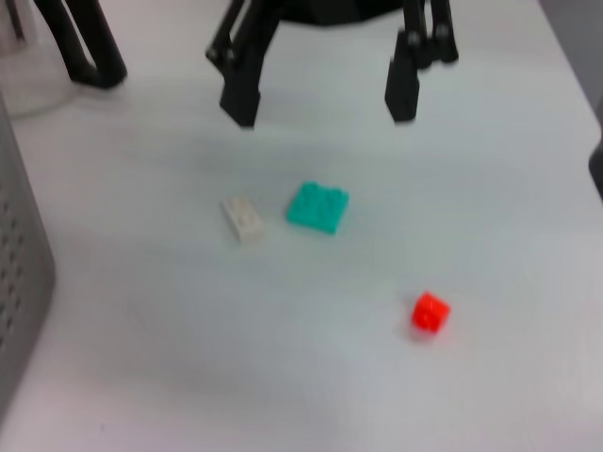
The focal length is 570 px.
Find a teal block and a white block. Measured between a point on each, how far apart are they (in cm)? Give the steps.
Teal block: at (317, 207), depth: about 34.7 cm
White block: at (244, 218), depth: about 33.9 cm
Offset across the image: about 4.4 cm
Depth offset = 34.7 - 33.9 = 0.8 cm
Total distance = sqrt(offset across the image^2 + depth offset^2) = sqrt(4.4^2 + 0.8^2) = 4.5 cm
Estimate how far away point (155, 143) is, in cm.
39.6
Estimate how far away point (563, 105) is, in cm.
45.1
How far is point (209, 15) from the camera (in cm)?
53.3
